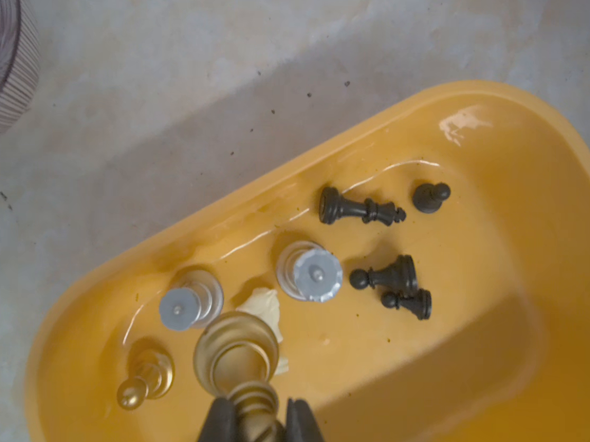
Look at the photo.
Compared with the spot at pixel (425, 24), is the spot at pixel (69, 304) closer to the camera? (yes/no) Yes.
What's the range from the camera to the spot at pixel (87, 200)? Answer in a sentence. The depth of the spot at pixel (87, 200) is 19.3 cm.
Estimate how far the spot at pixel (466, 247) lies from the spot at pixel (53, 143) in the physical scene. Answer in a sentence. The actual distance between the spot at pixel (53, 143) and the spot at pixel (466, 247) is close to 24.2 cm.
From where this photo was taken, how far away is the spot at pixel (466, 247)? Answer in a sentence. The distance between the camera and the spot at pixel (466, 247) comes out to 20.9 cm.
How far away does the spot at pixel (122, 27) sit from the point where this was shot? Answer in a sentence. The camera sees the spot at pixel (122, 27) at a depth of 19.7 cm.
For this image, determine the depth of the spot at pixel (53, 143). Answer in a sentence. In camera coordinates, the spot at pixel (53, 143) has a depth of 19.1 cm.
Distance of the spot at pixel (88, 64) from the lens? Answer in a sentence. The camera sees the spot at pixel (88, 64) at a depth of 19.4 cm.
